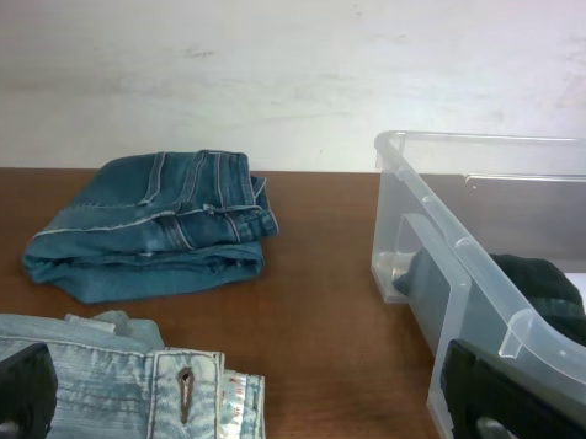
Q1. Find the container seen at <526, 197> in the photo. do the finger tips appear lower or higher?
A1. Lower.

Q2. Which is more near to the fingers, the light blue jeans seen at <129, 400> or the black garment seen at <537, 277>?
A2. The light blue jeans.

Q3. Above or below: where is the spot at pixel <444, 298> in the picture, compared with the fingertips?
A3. Above.

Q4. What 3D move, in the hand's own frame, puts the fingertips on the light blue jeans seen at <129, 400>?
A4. Left: 0.070 m, down: 0.121 m and forward: 0.090 m.

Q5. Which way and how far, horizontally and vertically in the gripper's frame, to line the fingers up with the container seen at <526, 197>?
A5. Right: 0.273 m and down: 0.079 m.

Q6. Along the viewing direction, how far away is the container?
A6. Roughly 0.394 m.

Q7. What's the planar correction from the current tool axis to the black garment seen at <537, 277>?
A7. Right: 0.228 m and down: 0.107 m.

